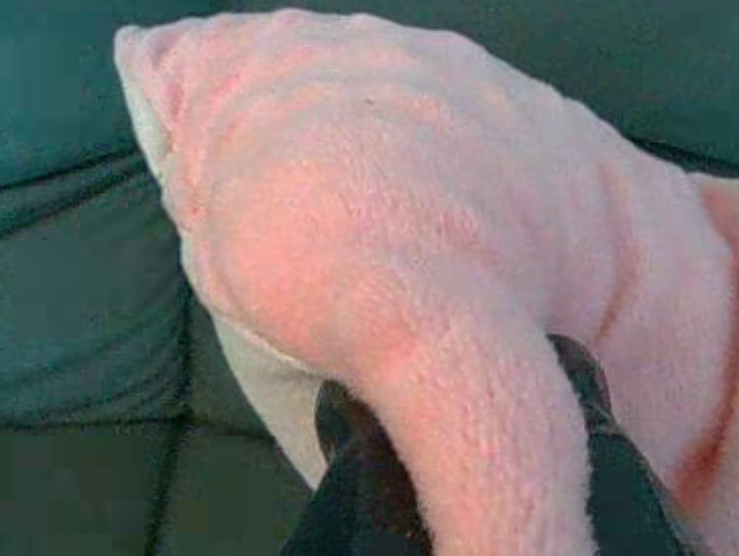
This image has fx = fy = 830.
pixel column 717, row 381 z-depth (metres): 0.115
pixel column 638, row 198 z-depth (metres): 0.133
pixel column 135, row 68 z-depth (metres): 0.170
pixel column 644, row 41 z-depth (metres): 0.450
pixel column 70, row 493 z-depth (metres): 0.464
pixel column 501, row 261 z-depth (metres): 0.085
pixel column 501, row 261–pixel column 100, row 337 distance (metres): 0.426
